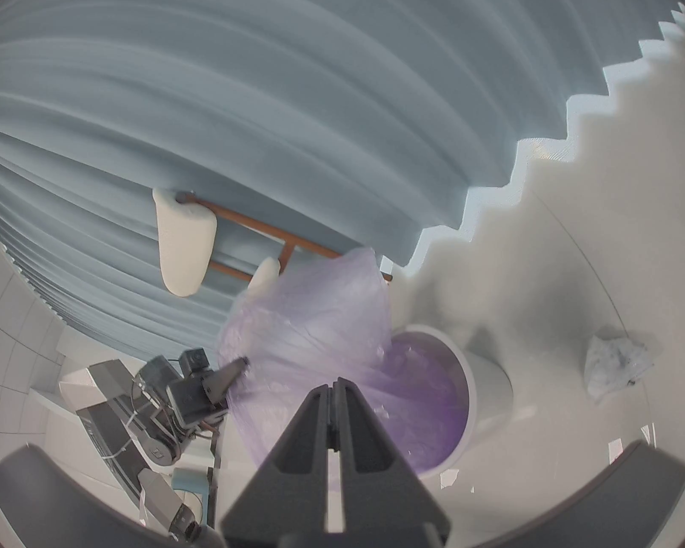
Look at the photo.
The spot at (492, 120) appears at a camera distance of 0.387 metres.
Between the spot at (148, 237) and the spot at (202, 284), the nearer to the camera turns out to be the spot at (148, 237).
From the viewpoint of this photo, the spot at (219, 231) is 0.712 metres away.
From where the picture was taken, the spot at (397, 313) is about 0.705 metres away.
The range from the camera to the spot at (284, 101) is 0.340 metres.
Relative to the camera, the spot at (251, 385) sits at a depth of 0.193 metres.
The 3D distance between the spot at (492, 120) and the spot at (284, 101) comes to 0.461 metres.
